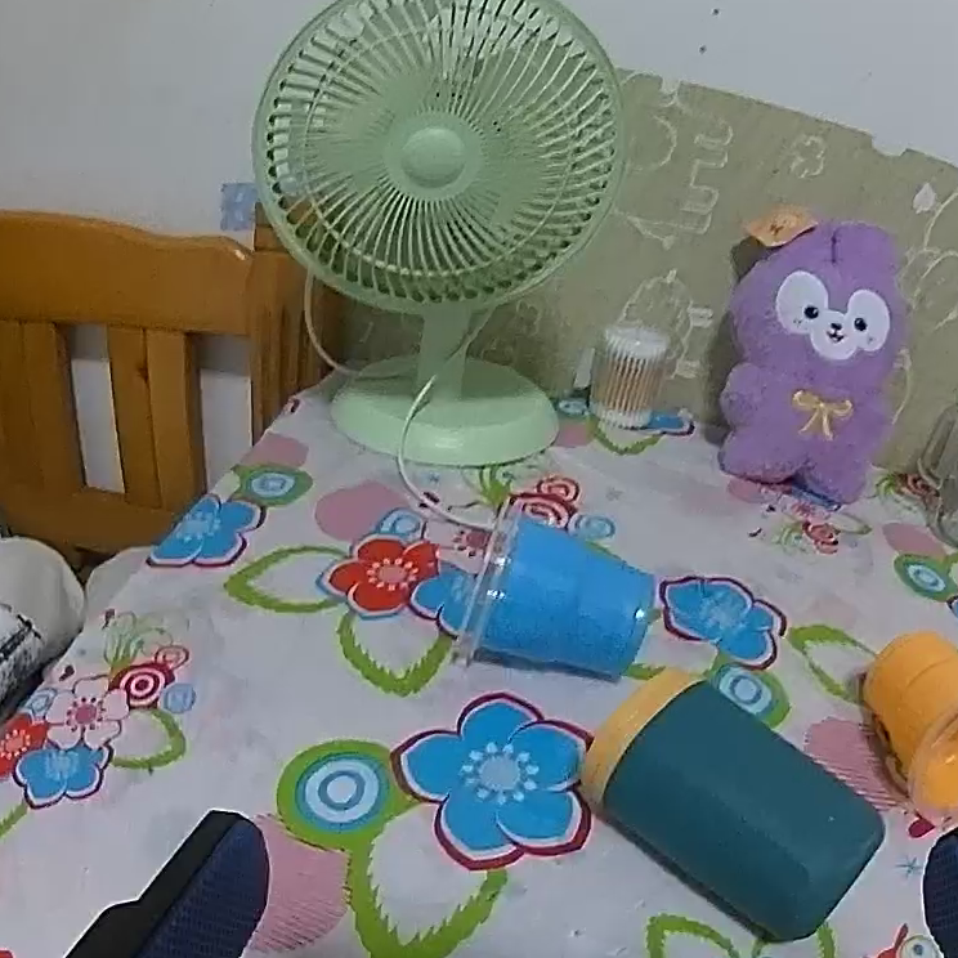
Prompt: Starting above the green fan near x=437, y=131, does the gripper need to move left in the image to reach the purple plush toy near x=815, y=312?
Response: no

Prompt: In a horizontally flipped copy of this photo, is the green fan near x=437, y=131 to the left or right of the orange cup near x=916, y=690?
Response: right

Prompt: Would a positive result for the width of the orange cup near x=916, y=690 minus the width of the purple plush toy near x=815, y=312 indicate a calculation mistake?
Response: yes

Prompt: Which of the blue cup near x=565, y=603 or the purple plush toy near x=815, y=312 does not have the other one to its left, from the camera's view?
Response: the blue cup

Prompt: To approach the orange cup near x=916, y=690, should a gripper at the image's centre head right or left in the picture?
Response: right

Prompt: With view-space z negative in front of the camera, would the orange cup near x=916, y=690 or the purple plush toy near x=815, y=312 have a z of greater magnitude? Answer the orange cup near x=916, y=690 or the purple plush toy near x=815, y=312.
Response: the purple plush toy

